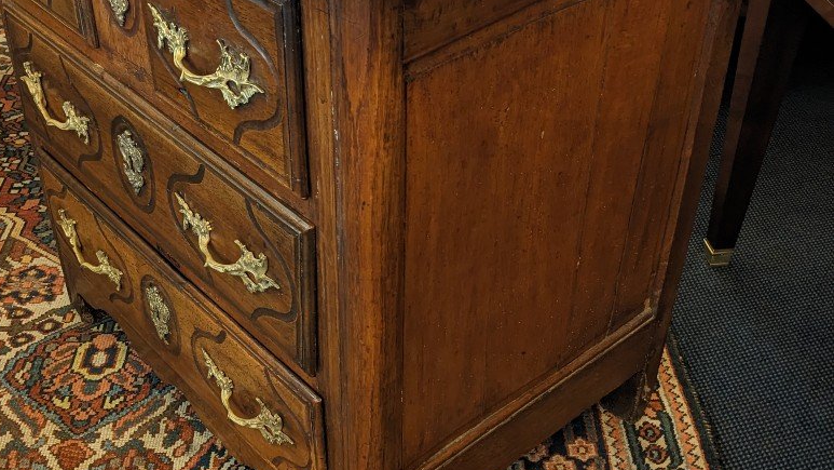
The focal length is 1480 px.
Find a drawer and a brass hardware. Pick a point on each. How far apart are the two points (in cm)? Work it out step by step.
Drawer: at (176, 197), depth ≈ 160.1 cm
Brass hardware: at (223, 72), depth ≈ 139.7 cm
Difference in the image plane ≈ 12.9 cm
Depth difference = 160.1 − 139.7 = 20.4 cm
Total distance = √(difference in the image plane² + depth difference²) = √(12.9² + 20.4²) = 24.1 cm
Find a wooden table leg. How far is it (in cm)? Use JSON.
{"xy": [752, 103], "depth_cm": 199.5}
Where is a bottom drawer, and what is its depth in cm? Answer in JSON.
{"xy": [192, 343], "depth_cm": 172.1}
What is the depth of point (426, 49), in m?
1.291
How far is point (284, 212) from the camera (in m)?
1.420
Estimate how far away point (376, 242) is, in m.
1.349
